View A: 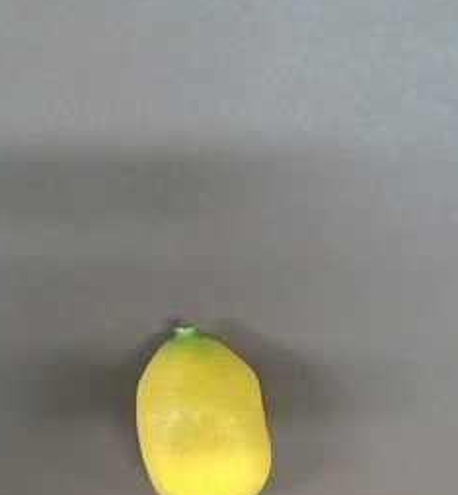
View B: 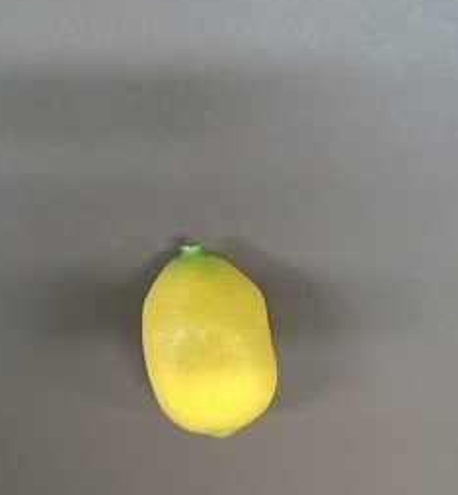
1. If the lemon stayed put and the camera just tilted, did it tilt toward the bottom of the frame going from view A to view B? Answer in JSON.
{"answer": "yes"}
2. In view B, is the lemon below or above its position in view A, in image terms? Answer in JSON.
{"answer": "above"}
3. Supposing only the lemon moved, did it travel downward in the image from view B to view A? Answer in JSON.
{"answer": "yes"}
